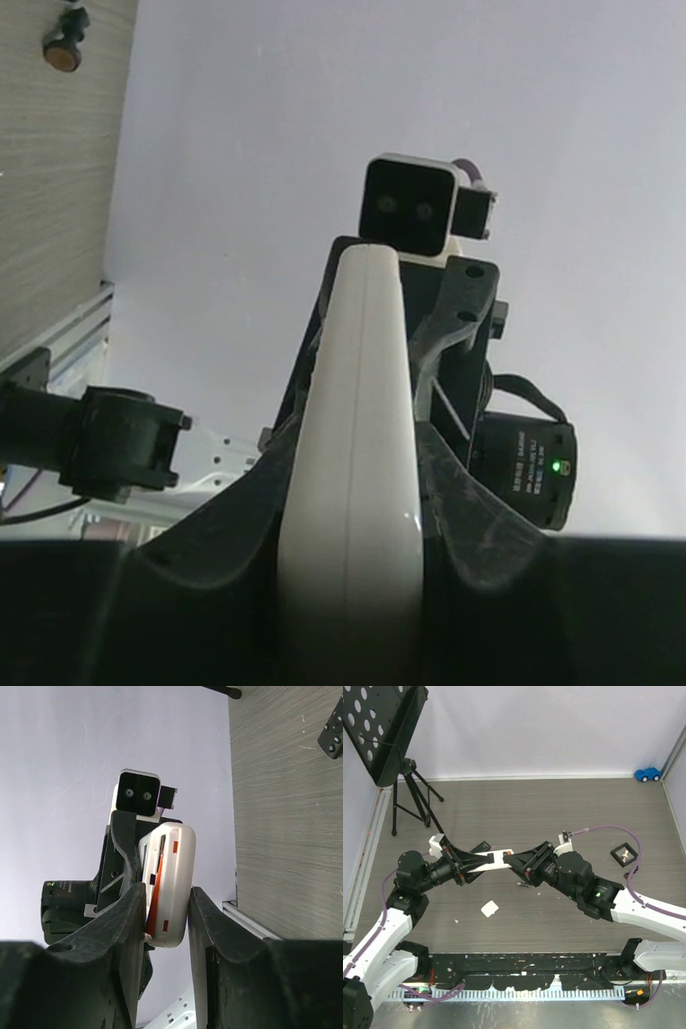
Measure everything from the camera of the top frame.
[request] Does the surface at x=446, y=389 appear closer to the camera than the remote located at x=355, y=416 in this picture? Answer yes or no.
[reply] no
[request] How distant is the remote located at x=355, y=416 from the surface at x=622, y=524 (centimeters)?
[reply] The distance separating the surface at x=622, y=524 and the remote located at x=355, y=416 is roughly 98.9 cm.
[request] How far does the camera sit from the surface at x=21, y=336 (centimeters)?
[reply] The surface at x=21, y=336 appears at a camera distance of 60.0 cm.
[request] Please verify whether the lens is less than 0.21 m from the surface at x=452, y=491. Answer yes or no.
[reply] yes
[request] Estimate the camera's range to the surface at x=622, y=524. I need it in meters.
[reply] The surface at x=622, y=524 has a depth from the camera of 0.957 m.
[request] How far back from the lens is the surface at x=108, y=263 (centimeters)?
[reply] Looking through the camera, the surface at x=108, y=263 is about 81.9 cm away.
